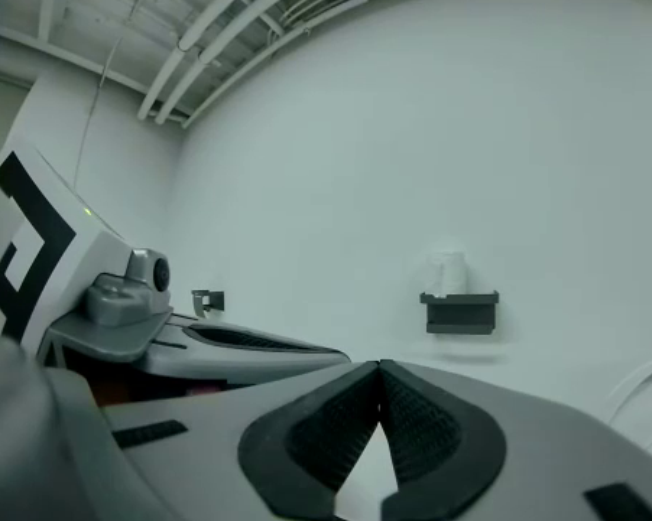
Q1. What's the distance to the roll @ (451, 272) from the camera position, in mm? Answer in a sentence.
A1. The estimated depth of the roll @ (451, 272) from the camera is 411 millimetres.

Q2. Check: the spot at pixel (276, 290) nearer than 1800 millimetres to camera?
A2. Yes.

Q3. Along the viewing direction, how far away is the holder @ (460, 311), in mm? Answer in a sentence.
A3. The distance between the lens and the holder @ (460, 311) is 459 millimetres.

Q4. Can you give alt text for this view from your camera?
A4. A robot gripper with dark, textured fingertips in front of a plain pale wall that has a small dark shelf holding a white item.

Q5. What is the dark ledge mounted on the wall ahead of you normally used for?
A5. Holding or displaying small items

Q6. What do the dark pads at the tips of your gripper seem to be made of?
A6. They seem to be made of a textured black rubber or soft plastic.

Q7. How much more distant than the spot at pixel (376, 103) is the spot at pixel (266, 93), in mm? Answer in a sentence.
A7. The extra depth of the spot at pixel (266, 93) over the spot at pixel (376, 103) is 470 millimetres.

